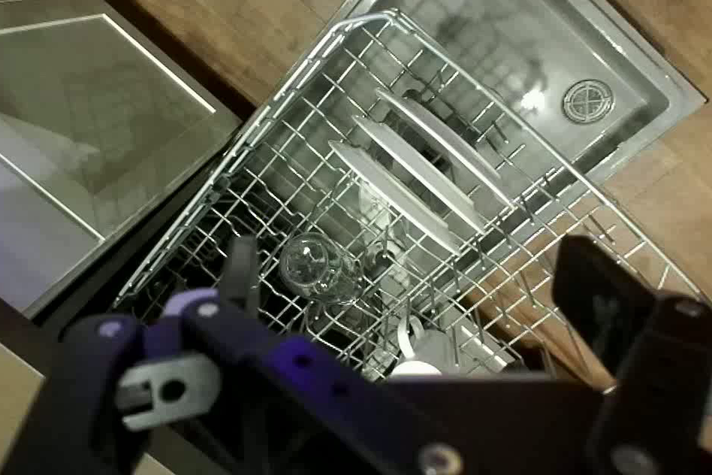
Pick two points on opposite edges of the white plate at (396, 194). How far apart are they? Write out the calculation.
Physical size ≈ 17.4 cm
Edge pixels: (338, 141), (457, 250)
Size in the image = sqrt((457 - 338)^2 + (250 - 141)^2) = 161 px
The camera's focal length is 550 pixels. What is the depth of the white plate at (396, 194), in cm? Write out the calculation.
Depth = focal length * physical size / size in the image = 550 * 17.4 / 161 = 59.4 cm
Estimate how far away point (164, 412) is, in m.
0.115
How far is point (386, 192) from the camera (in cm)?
54.5
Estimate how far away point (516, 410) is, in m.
0.089
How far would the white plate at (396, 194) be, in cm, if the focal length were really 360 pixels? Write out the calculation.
Depth = focal length * physical size / size in the image = 360 * 17.4 / 161 = 38.9 cm
